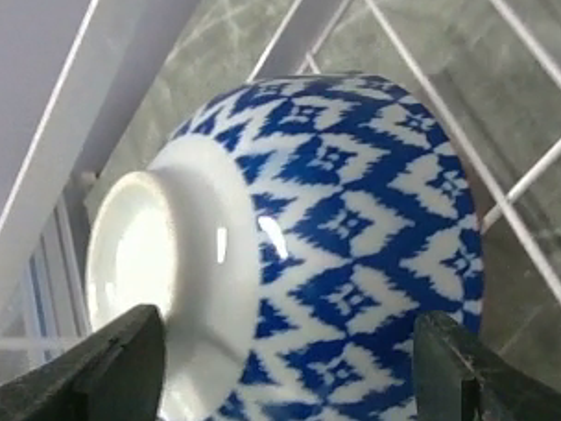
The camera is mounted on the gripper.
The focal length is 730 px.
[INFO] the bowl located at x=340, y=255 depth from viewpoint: 14.9 cm.
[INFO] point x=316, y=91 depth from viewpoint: 17.2 cm.
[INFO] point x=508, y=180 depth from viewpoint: 21.0 cm.
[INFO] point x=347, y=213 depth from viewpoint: 15.1 cm.
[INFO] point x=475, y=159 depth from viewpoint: 22.1 cm.
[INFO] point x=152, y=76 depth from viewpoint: 42.0 cm.
